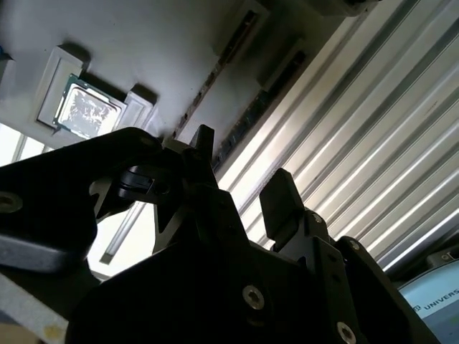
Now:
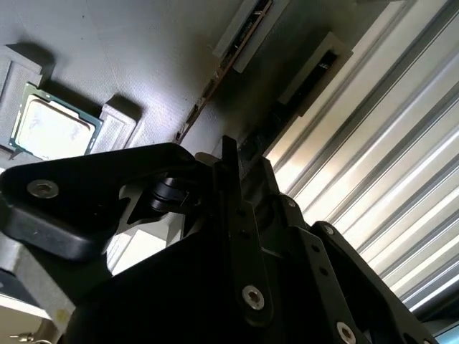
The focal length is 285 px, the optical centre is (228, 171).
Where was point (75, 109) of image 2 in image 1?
[106, 95]
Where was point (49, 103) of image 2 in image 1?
[86, 90]
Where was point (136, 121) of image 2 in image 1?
[153, 104]
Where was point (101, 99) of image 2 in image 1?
[126, 87]
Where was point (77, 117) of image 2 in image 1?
[107, 101]
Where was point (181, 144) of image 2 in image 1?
[188, 123]
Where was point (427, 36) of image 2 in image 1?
[377, 41]
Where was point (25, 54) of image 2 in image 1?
[70, 52]
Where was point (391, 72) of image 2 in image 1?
[351, 69]
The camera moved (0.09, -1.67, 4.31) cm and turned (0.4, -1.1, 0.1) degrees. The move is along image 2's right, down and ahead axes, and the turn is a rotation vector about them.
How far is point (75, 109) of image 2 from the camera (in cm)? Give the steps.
In image 1: (106, 95)
Lens distortion: small
Without the rotation = (106, 95) rotated by (-0.4, 1.1, -0.1) degrees = (113, 98)
Parallax in x = 113 − 75 = 38 px
Pixels from centre = 113 − 228 = -115 px
Depth = (focal length × move right − pixels from centre × move ahead) / parallax = (285 × 0.09 − (-115) × 4.31) / 38 = (25.65 − (-495.65)) / 38 = 521.3 / 38 = 13.7 cm
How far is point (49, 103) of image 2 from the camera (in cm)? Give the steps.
In image 1: (86, 90)
Lens distortion: small
Without the rotation = (86, 90) rotated by (-0.4, 1.1, -0.1) degrees = (93, 93)
Parallax in x = 93 − 49 = 44 px
Pixels from centre = 93 − 228 = -135 px
Depth = (focal length × move right − pixels from centre × move ahead) / parallax = (285 × 0.09 − (-135) × 4.31) / 44 = (25.65 − (-581.85)) / 44 = 607.5 / 44 = 13.8 cm
